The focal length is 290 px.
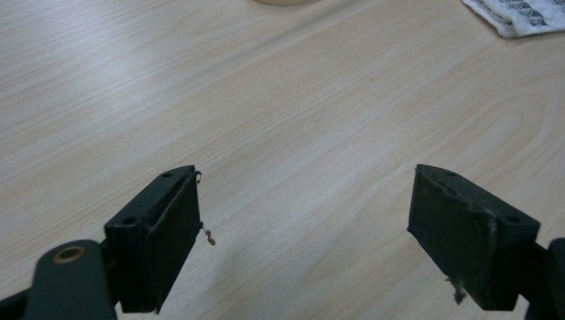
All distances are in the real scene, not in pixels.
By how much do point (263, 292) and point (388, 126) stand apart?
107mm

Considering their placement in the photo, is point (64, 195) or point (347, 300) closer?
point (347, 300)

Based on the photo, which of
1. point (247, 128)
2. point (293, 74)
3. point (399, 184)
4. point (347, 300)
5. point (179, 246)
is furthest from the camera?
point (293, 74)

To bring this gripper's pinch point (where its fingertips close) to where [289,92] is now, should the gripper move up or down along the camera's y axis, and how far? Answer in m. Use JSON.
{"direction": "up", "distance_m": 0.048}

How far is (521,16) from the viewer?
20.4 cm

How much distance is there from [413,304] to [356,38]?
0.165 m

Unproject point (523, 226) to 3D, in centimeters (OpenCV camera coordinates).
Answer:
(5.0, 1.4, 6.0)

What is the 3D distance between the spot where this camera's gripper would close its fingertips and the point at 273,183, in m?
0.033

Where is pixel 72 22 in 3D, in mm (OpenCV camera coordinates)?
(-160, -105, 218)

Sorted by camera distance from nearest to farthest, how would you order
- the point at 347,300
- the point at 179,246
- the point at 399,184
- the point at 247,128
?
the point at 179,246
the point at 347,300
the point at 399,184
the point at 247,128

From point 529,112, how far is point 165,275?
0.653ft

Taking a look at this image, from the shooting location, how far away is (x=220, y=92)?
0.576 feet

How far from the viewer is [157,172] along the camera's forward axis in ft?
0.486

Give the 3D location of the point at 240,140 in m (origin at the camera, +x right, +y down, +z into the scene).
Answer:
(-0.023, -0.011, 0.157)

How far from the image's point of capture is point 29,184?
0.147 metres

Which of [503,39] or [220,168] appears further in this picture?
[503,39]

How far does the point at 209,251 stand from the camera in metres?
0.127

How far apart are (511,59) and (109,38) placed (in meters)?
0.273

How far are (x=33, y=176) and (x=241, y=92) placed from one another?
11.8 cm

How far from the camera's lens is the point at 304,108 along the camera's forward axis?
0.167m

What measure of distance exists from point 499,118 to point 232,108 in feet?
0.494

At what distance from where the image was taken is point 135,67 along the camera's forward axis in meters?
0.190

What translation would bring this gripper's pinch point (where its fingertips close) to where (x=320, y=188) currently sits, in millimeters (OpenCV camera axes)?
(9, 6, 27)

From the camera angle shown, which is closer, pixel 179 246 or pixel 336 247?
pixel 179 246

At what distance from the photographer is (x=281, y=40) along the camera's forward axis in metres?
0.200

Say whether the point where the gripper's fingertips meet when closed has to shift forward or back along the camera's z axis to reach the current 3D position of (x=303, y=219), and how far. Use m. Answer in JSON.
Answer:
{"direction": "forward", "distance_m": 0.020}

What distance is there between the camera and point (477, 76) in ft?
0.581
